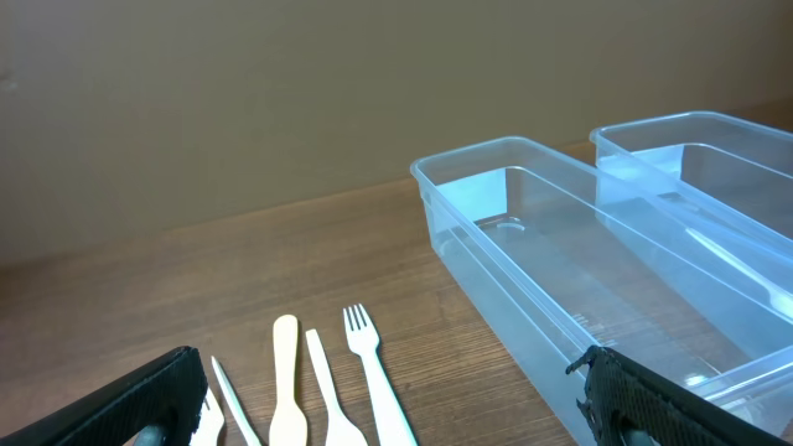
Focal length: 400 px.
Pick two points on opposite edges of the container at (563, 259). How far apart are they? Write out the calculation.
Physical size ≈ 15.6 cm
Edges: (516, 359), (689, 228)
Apparent size = √((689 − 516)² + (359 − 228)²) = 217 px
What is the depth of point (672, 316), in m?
0.316
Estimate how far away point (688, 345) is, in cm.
29.1
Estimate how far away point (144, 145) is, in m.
0.543
